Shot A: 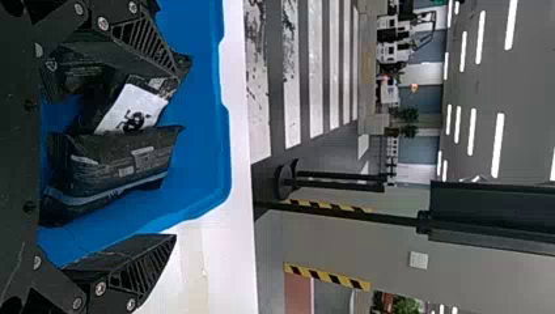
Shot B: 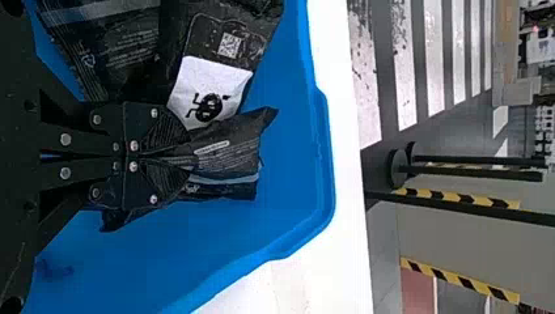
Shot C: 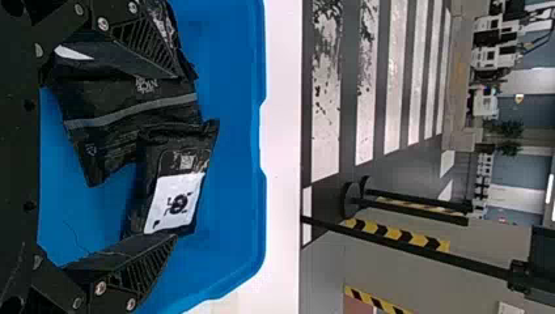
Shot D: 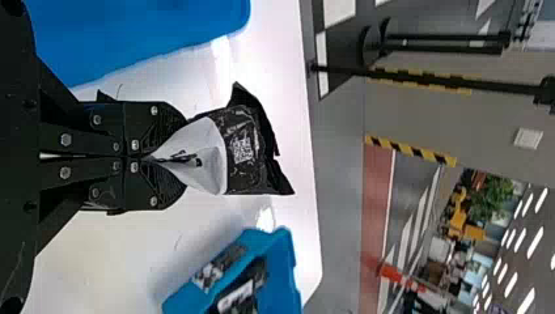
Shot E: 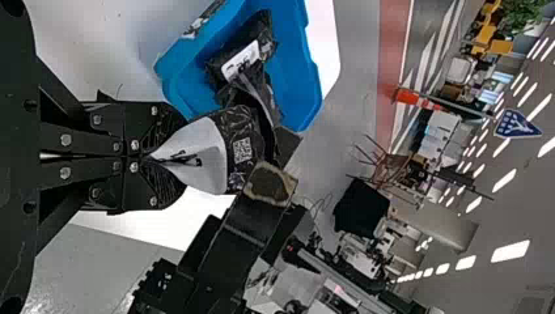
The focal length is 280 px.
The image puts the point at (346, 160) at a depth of 401 centimetres.
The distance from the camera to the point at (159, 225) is 47 centimetres.
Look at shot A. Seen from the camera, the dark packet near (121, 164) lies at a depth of 25 centimetres.
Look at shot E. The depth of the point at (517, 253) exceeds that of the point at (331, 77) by 333 centimetres.
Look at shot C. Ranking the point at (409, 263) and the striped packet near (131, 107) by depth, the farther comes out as the point at (409, 263).
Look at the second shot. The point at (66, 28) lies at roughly 17 centimetres from the camera.
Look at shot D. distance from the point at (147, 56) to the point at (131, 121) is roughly 11 centimetres
